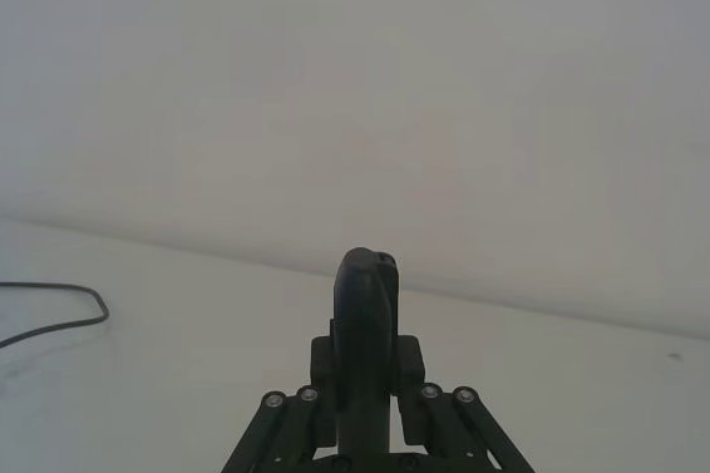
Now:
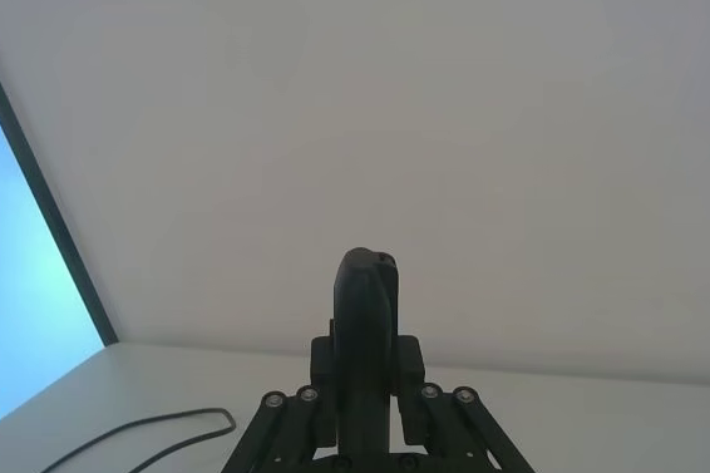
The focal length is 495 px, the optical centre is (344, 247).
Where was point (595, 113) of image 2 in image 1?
[501, 51]
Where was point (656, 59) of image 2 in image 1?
[559, 12]
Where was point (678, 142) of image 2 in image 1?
[561, 93]
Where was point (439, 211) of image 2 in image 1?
[347, 120]
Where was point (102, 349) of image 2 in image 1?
out of view
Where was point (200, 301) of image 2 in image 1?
[82, 178]
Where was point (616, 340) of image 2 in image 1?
[477, 267]
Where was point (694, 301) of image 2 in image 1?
[544, 240]
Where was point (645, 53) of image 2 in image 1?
[552, 4]
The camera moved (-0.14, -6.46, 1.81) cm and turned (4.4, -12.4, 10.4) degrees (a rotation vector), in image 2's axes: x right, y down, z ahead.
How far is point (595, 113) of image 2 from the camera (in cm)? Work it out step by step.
In image 1: (501, 51)
Lens distortion: small
With the camera's turn undone = (501, 51) rotated by (-4.4, 12.4, -10.4) degrees = (583, 42)
Disparity in y = 42 - 113 = -71 px
Pixels from centre = 42 - 247 = -205 px
Depth = (focal length * move down - pixels from centre * move ahead) / disparity = (495 * (-6.46) - (-205) * 1.81) / (-71) = (-3197.7 - (-371.05)) / (-71) = -2826.65 / (-71) = 39.8 cm
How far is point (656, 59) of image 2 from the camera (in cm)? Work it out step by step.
In image 1: (559, 12)
Lens distortion: small
With the camera's turn undone = (559, 12) rotated by (-4.4, 12.4, -10.4) degrees = (640, -14)
Disparity in y = -14 - 59 = -73 px
Pixels from centre = -14 - 247 = -261 px
Depth = (focal length * move down - pixels from centre * move ahead) / disparity = (495 * (-6.46) - (-261) * 1.81) / (-73) = (-3197.7 - (-472.41)) / (-73) = -2725.29 / (-73) = 37.3 cm
